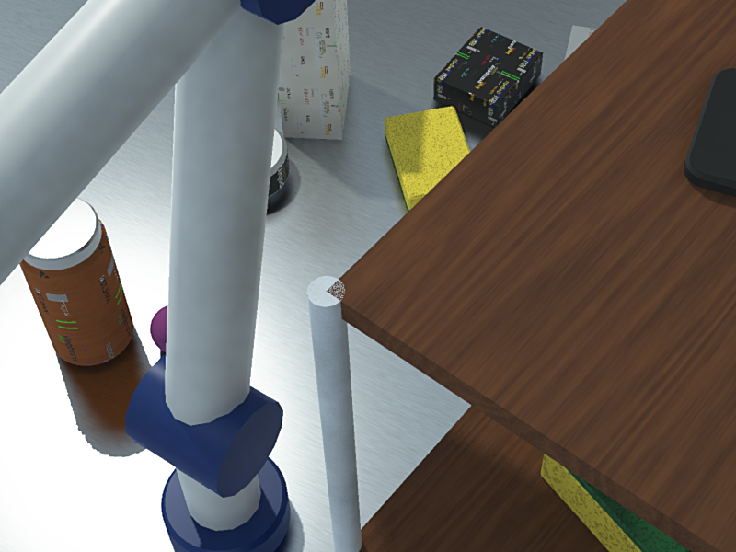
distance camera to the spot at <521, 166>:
554 mm.
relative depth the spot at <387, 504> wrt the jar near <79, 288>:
-273 mm.
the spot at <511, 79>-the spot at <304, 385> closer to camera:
The spot at <304, 385>.
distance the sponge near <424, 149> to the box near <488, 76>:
112 mm.
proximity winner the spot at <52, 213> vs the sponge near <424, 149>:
The spot at <52, 213>.
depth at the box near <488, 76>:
1238 mm.
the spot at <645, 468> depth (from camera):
462 mm.
